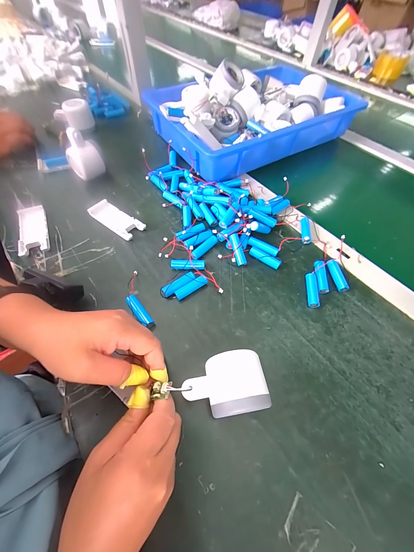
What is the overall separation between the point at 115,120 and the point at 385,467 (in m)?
0.825

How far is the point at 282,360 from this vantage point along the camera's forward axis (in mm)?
275

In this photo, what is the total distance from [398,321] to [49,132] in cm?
80.2

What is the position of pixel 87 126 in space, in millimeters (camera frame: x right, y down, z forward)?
(-294, -369, 548)

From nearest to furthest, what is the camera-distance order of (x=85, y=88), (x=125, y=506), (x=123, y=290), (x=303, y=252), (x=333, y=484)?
(x=125, y=506), (x=333, y=484), (x=123, y=290), (x=303, y=252), (x=85, y=88)

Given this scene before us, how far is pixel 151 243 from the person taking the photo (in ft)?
1.195

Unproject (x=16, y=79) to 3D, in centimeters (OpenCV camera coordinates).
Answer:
(-56.9, -58.8, 66.5)

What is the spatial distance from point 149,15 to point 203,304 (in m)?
1.962

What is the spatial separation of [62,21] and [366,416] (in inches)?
66.70

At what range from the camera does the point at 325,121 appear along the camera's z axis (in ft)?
1.483

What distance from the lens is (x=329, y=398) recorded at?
254mm

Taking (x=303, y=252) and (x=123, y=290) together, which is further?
(x=303, y=252)

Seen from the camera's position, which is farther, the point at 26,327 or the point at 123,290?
the point at 123,290

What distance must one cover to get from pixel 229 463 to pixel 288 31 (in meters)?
1.363

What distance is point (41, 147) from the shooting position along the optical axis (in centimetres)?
55.1

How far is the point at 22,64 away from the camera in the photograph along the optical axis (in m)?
0.713

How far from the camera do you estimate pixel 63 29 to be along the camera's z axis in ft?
3.338

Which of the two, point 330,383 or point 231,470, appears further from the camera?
point 330,383

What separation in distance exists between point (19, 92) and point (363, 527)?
1169 mm

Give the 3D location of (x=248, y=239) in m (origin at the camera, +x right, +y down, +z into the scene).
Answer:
(0.067, -0.060, 0.361)

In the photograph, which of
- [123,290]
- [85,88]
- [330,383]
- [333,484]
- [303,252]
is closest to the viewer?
[333,484]

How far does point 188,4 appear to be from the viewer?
1.240 meters

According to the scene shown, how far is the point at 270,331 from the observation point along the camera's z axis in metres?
0.293
